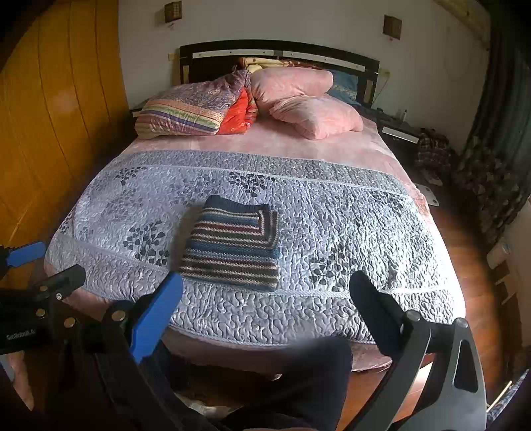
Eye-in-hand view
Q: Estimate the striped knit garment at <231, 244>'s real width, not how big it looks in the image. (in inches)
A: 11.0 inches.
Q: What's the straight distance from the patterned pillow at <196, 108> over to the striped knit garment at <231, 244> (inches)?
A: 29.3 inches.
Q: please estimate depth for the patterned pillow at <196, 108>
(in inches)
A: 34.9 inches.
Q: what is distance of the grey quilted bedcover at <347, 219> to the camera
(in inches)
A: 28.3 inches.
